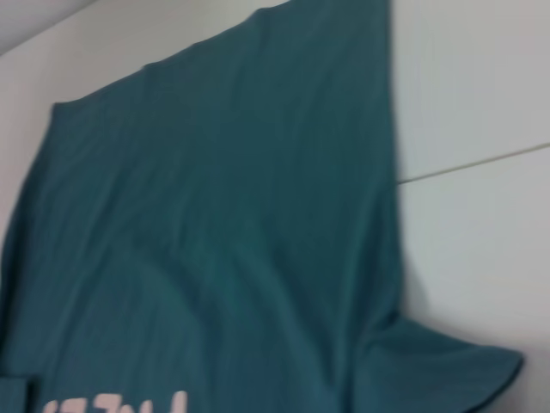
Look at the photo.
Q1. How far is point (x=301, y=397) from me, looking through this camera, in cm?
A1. approx. 35.1 centimeters

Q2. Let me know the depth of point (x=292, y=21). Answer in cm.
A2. approx. 60.8 centimeters

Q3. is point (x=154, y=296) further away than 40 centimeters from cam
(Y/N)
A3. Y

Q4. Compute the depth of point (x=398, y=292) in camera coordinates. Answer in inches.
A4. approx. 14.0 inches

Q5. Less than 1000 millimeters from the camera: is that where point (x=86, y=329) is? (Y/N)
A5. Y

